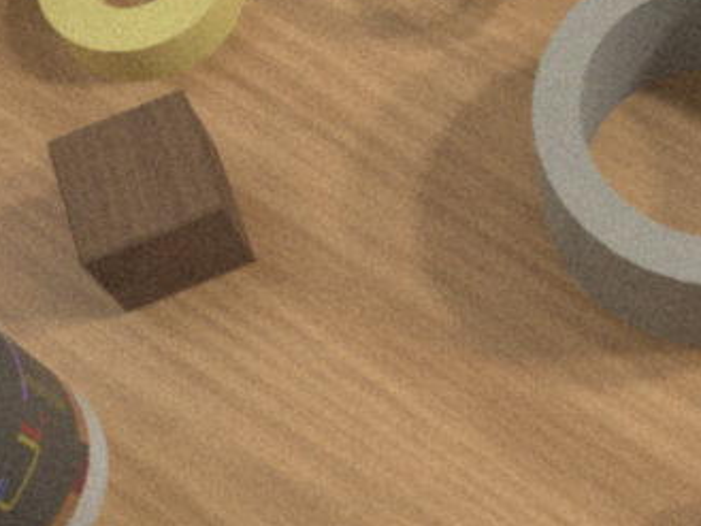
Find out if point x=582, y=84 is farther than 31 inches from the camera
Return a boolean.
False

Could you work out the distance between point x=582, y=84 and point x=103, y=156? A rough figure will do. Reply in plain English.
Measured point to point, point x=582, y=84 and point x=103, y=156 are 5 inches apart.

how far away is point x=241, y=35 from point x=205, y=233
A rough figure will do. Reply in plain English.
In the real scene, point x=205, y=233 and point x=241, y=35 are separated by 3 inches, point to point.

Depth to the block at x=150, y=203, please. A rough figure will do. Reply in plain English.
The range from the camera to the block at x=150, y=203 is 15 inches.

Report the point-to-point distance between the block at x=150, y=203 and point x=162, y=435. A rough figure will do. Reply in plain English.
A straight line from the block at x=150, y=203 to point x=162, y=435 would be 3 inches long.

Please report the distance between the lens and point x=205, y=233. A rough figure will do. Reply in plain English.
Looking through the camera, point x=205, y=233 is about 15 inches away.

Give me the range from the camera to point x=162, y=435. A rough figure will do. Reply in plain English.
From the viewpoint of this photo, point x=162, y=435 is 15 inches away.

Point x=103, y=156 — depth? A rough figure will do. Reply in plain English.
The distance between the lens and point x=103, y=156 is 15 inches.

